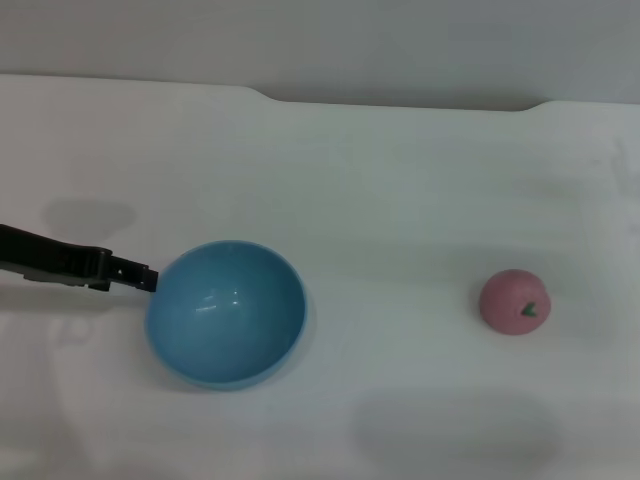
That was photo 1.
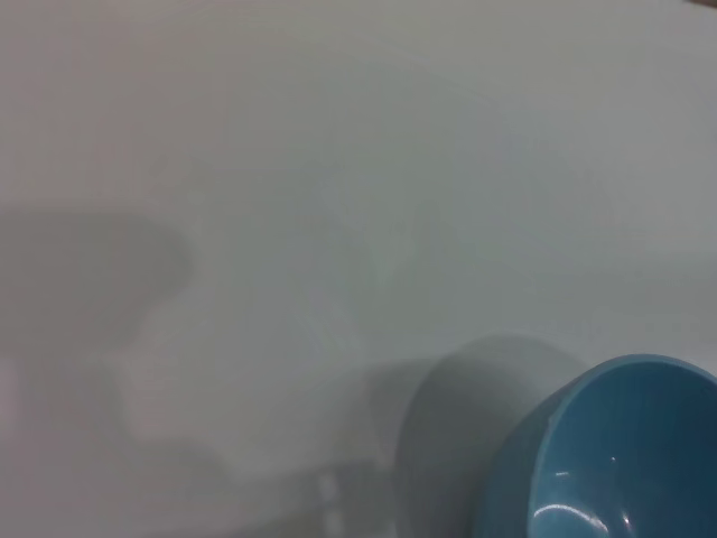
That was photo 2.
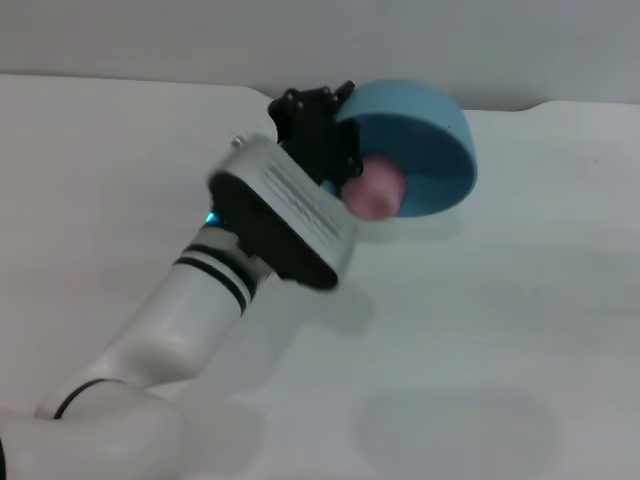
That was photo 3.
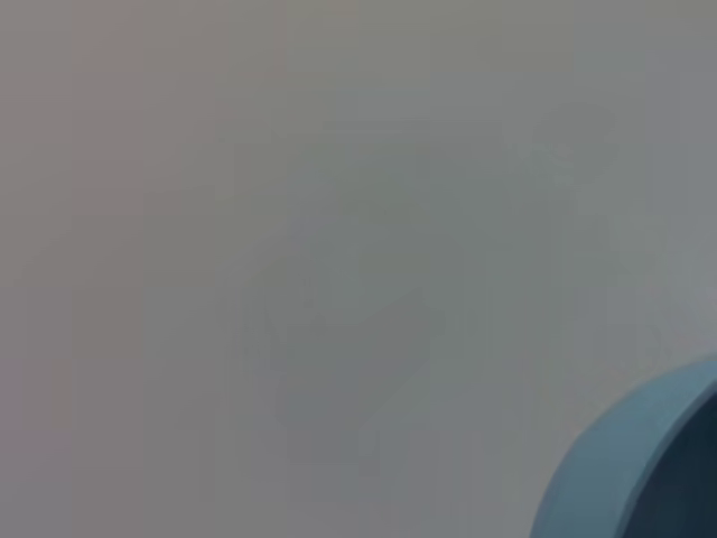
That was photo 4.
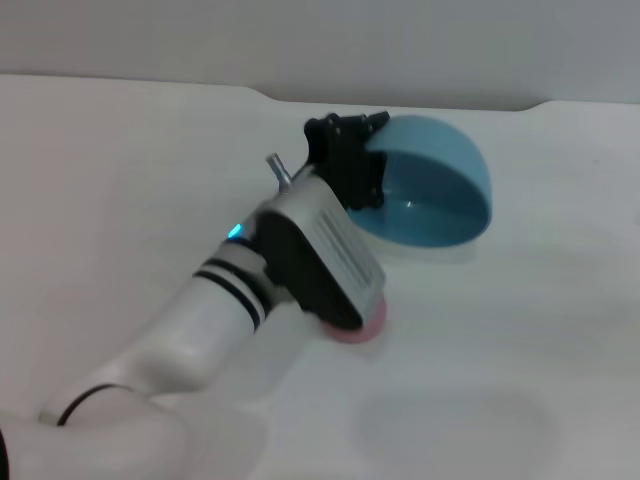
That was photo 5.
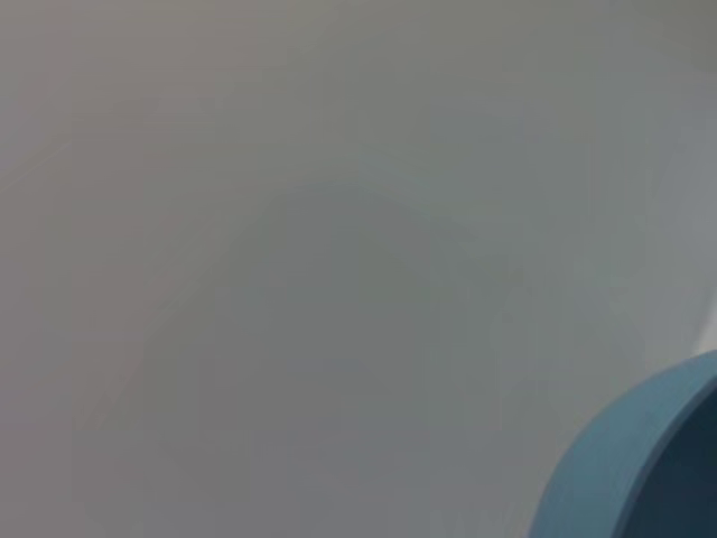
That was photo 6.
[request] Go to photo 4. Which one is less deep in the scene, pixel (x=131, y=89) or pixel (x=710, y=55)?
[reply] Pixel (x=131, y=89)
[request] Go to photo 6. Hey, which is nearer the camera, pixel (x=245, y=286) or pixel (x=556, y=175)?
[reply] Pixel (x=245, y=286)
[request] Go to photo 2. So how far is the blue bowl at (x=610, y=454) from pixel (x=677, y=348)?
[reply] 0.115 meters
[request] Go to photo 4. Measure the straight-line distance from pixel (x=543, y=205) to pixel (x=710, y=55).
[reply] 0.163 meters
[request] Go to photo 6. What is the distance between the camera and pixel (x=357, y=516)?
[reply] 0.400 meters
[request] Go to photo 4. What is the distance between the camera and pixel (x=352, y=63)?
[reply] 0.413 meters
